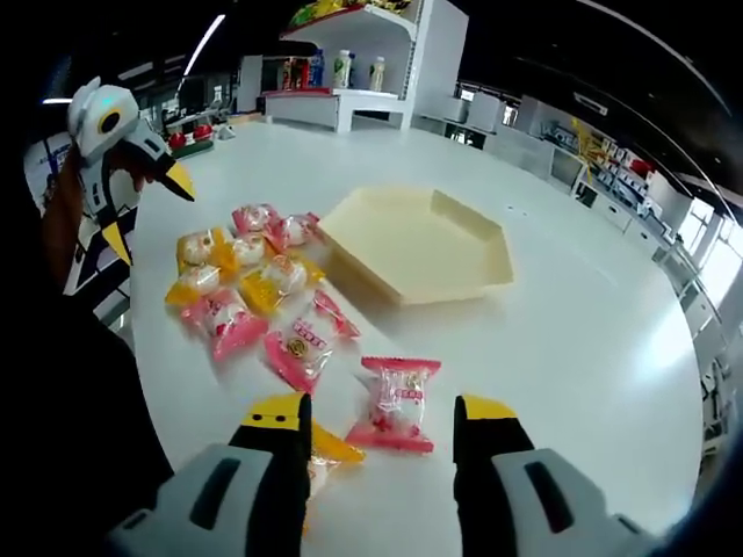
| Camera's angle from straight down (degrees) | 46 |
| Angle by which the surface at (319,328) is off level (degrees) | 14 |
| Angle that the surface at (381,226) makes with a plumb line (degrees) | 87 |
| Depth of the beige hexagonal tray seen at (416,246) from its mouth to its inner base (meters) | 0.03 |
